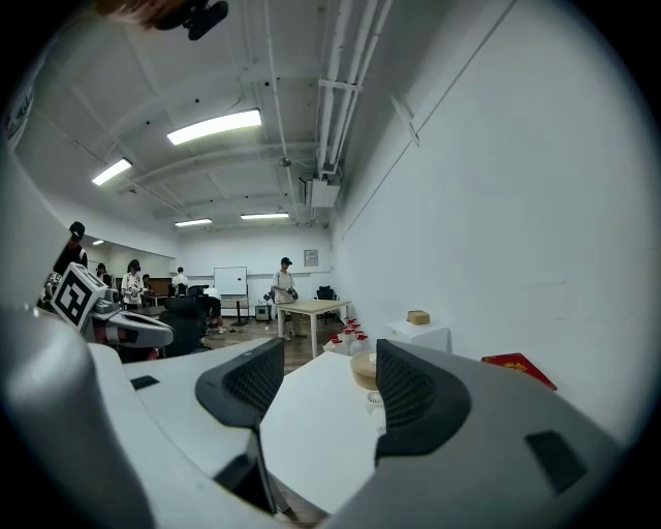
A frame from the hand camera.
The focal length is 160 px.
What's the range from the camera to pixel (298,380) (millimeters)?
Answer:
545 millimeters
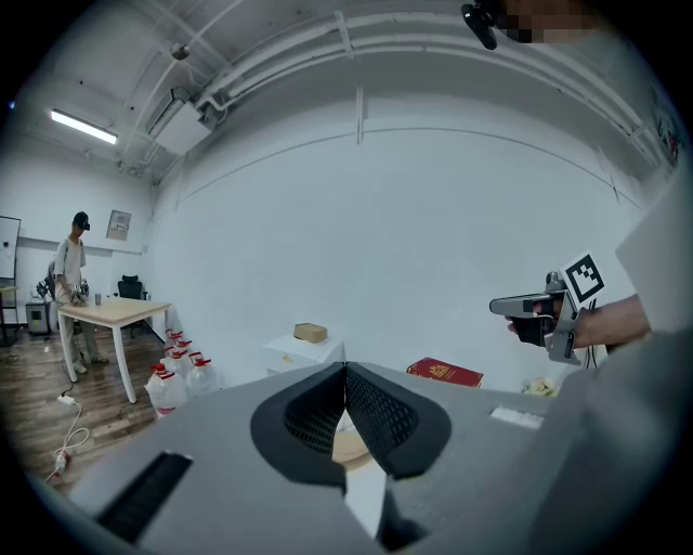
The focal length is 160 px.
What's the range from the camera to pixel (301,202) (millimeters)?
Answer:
1003 millimeters
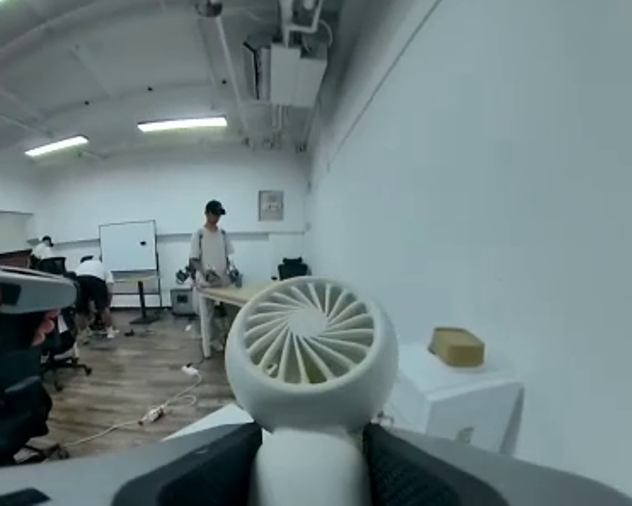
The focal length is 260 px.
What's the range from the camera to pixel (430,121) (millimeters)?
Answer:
994 millimeters
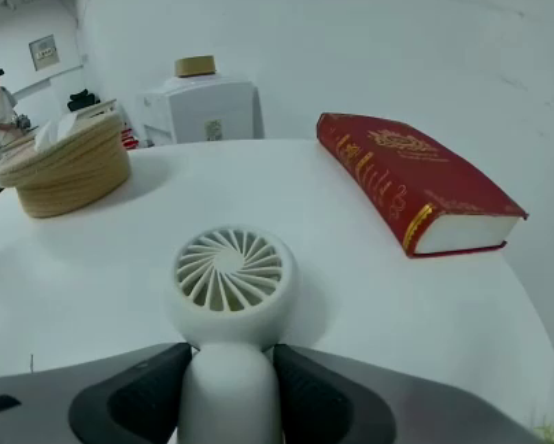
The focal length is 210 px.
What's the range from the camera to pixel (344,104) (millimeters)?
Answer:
470 millimeters
